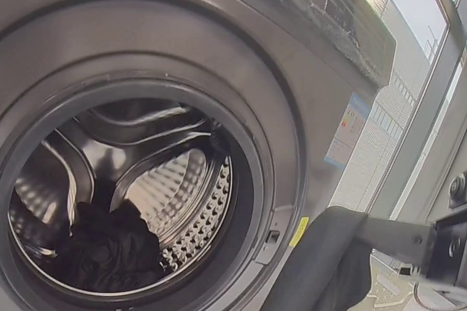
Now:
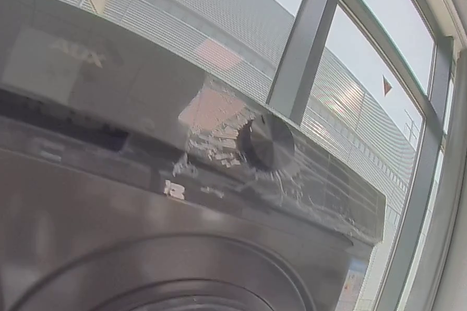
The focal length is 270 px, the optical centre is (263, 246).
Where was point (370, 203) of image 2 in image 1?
[378, 38]
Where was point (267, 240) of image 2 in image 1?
[256, 28]
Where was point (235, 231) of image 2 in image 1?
[219, 6]
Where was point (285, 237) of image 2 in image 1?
[277, 31]
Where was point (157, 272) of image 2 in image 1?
[127, 38]
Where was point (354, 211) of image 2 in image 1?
[359, 34]
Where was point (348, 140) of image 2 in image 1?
hidden
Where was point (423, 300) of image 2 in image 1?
[418, 211]
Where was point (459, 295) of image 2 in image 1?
hidden
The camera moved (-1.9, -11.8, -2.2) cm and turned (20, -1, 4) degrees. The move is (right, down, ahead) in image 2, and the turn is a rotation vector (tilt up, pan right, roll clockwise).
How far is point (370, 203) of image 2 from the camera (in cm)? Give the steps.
Match in image 1: (378, 38)
Lens distortion: too large to triangulate
Depth by eye ~ 42.2 cm
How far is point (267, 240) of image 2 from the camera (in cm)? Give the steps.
Match in image 1: (256, 28)
Lens distortion: too large to triangulate
Depth by eye ~ 30.0 cm
